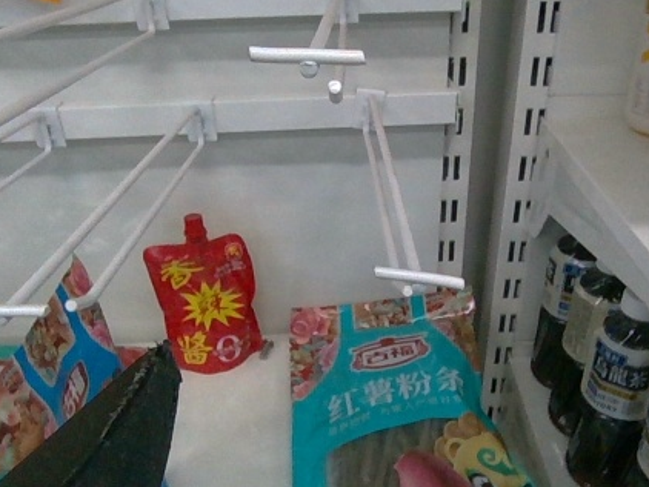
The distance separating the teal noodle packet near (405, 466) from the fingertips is 16.0 inches.
